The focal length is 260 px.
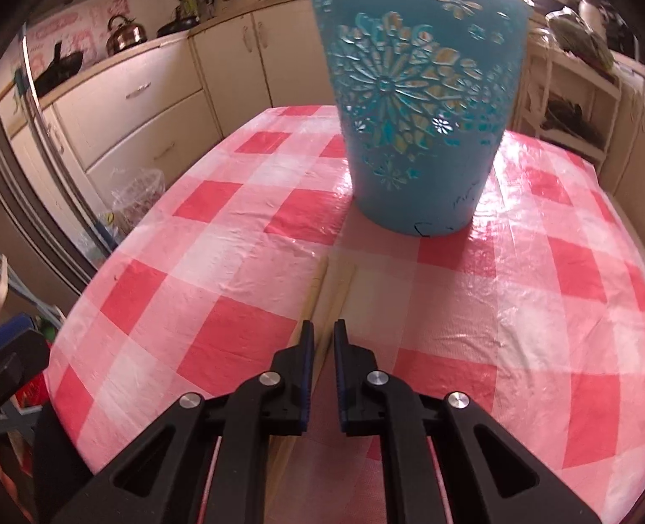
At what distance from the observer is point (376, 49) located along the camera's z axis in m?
0.080

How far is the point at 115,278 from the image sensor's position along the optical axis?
0.564ft

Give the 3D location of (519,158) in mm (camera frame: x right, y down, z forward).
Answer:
(229, -122, 218)

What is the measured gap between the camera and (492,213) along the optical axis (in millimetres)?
171

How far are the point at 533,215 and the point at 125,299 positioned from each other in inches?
13.51

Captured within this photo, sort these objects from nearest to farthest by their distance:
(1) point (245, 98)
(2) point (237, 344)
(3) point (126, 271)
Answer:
(2) point (237, 344), (3) point (126, 271), (1) point (245, 98)

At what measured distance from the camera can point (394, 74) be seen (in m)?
0.087

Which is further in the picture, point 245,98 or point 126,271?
point 245,98

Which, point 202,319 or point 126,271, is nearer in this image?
point 202,319

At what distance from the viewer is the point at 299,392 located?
7.4cm

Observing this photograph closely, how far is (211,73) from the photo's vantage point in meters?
0.969

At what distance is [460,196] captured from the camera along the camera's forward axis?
135 mm

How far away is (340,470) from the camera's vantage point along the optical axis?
0.084 m

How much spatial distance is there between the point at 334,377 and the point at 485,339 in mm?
82

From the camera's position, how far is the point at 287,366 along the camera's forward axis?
87 millimetres

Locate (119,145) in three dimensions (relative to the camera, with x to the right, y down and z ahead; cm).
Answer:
(-81.9, -47.5, 72.0)

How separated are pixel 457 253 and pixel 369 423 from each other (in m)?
0.126

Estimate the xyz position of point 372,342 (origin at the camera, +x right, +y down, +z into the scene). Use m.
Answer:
(0.025, 0.041, 0.124)

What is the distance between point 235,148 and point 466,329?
0.302 metres

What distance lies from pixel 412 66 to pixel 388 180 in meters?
0.070

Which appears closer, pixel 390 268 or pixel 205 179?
pixel 390 268

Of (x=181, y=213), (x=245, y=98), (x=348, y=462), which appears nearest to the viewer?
(x=348, y=462)

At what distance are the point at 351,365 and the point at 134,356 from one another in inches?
5.56
